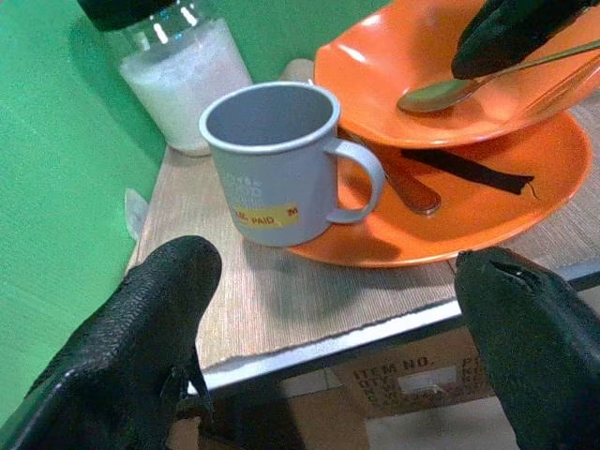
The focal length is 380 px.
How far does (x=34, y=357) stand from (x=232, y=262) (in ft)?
0.418

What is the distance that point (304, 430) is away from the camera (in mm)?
803

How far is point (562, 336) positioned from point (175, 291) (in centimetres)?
6.9

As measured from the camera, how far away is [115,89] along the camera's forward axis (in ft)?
1.135

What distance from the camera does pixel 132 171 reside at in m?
0.341

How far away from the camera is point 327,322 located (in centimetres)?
22.6

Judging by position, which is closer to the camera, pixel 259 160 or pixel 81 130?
pixel 259 160

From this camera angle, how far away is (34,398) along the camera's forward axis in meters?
0.052

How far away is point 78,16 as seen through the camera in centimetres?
32.3

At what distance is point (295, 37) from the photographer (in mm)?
411

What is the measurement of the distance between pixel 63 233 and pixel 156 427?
0.761 ft

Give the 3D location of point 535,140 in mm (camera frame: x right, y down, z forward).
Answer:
(153, -57, 247)

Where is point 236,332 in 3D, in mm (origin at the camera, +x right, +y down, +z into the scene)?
(-40, 65, 240)

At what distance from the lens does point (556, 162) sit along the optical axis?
23.1 centimetres

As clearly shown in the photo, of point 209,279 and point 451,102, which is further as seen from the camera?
point 451,102

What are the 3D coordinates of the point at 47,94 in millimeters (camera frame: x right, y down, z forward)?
(-181, -96, 274)

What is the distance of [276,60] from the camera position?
424 mm

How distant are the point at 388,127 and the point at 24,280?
261 mm

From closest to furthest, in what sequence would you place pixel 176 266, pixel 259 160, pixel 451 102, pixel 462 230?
pixel 176 266, pixel 259 160, pixel 462 230, pixel 451 102

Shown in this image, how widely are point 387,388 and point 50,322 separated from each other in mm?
575

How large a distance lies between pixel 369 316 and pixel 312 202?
0.073 meters

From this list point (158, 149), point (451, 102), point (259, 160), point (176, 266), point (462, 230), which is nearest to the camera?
point (176, 266)

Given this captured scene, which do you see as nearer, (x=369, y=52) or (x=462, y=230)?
(x=462, y=230)
